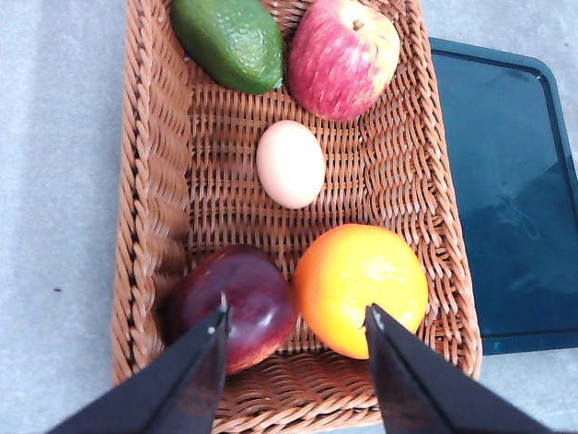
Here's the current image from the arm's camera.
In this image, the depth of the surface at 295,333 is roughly 26.7 cm.
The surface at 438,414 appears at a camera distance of 7.5 cm.
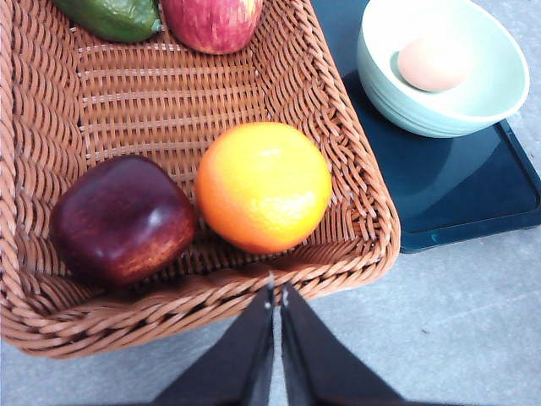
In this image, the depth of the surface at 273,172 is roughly 19.8 cm.
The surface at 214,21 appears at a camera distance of 25.7 cm.
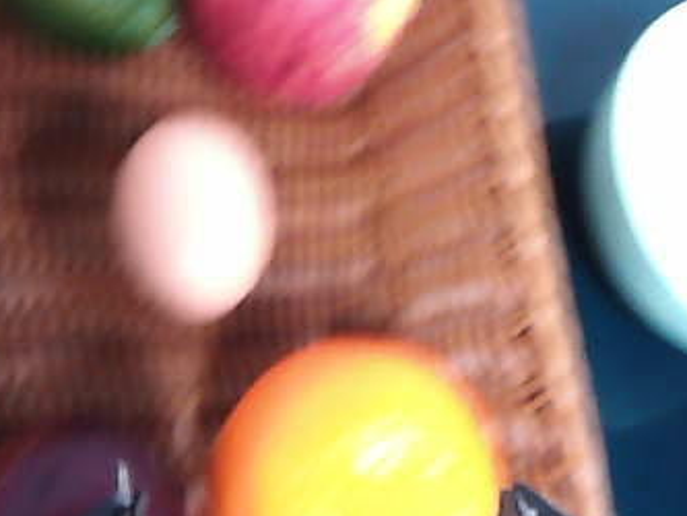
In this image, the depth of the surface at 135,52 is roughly 28.8 cm.
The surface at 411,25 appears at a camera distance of 31.7 cm.
